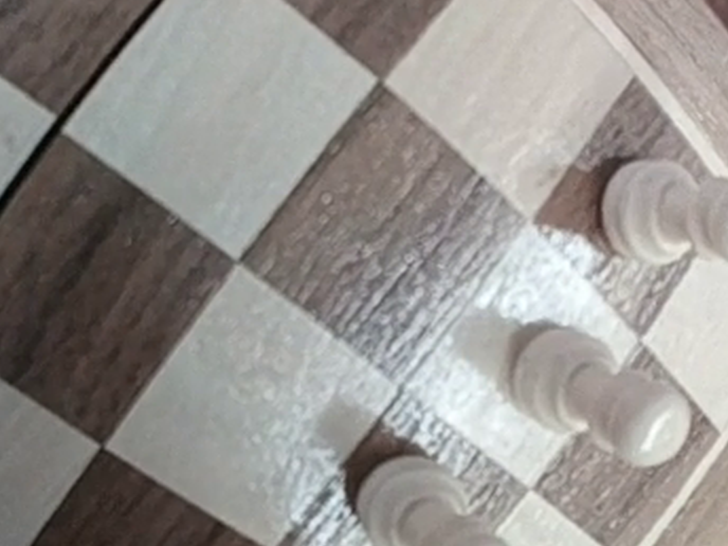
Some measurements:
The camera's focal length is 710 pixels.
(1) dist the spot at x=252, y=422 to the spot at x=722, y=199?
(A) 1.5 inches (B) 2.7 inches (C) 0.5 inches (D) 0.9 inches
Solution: B
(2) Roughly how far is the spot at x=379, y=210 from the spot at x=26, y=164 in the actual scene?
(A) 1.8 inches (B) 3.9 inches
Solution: A
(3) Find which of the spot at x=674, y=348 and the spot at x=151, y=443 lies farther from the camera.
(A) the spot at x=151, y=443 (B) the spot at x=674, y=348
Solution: B
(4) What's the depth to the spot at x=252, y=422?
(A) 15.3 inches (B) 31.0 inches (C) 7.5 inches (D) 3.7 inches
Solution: D
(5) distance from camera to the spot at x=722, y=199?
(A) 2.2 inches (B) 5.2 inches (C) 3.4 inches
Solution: C
